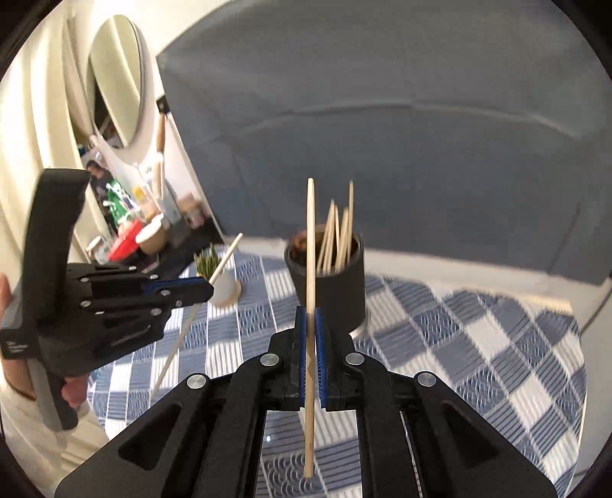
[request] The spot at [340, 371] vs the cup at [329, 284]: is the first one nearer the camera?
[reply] Yes.
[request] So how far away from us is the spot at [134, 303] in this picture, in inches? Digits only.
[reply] 4.7
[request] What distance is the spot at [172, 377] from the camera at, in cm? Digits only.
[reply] 36.3
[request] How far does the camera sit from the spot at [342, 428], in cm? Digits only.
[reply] 25.7
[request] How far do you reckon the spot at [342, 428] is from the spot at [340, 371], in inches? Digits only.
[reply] 10.8
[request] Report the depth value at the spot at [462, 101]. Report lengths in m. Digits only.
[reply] 0.237
